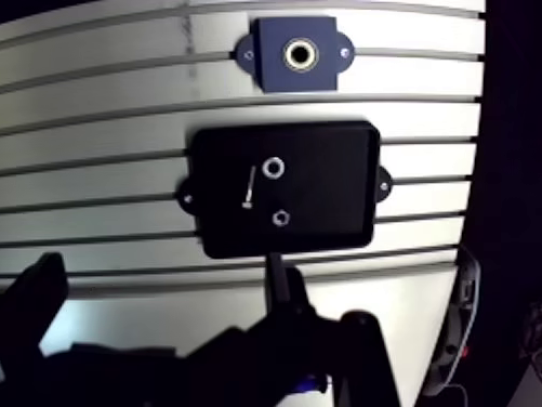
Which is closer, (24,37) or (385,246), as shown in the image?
(24,37)

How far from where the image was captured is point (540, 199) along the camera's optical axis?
5.424ft

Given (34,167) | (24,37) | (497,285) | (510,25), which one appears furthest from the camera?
(497,285)

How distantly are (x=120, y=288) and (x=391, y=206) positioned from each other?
1.168ft

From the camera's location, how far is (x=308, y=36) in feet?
1.219

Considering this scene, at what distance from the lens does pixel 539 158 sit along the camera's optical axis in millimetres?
1564

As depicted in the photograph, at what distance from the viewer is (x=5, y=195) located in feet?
1.417

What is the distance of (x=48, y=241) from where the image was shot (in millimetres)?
468

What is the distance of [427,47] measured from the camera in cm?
40.7

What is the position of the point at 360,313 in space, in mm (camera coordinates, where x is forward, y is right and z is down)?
(117, 27, 32)

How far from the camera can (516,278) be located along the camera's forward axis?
6.014ft

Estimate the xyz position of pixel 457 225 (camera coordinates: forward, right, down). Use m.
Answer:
(0.511, 0.248, 0.028)

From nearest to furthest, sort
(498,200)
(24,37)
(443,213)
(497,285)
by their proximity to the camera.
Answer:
(24,37)
(443,213)
(498,200)
(497,285)

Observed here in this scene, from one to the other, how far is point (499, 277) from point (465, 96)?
5.645ft

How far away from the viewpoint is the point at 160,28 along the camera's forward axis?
37.6 cm

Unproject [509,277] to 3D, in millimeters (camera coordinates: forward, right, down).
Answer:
(1823, 1210, 361)

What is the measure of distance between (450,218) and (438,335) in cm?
20.4

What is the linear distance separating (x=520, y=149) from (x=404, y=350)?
4.465 ft

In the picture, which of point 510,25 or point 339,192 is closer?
point 339,192

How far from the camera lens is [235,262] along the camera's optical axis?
50.7cm

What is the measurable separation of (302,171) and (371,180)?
7.9cm

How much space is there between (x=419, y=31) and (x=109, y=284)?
48.0 centimetres

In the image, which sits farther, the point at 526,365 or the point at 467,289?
the point at 526,365
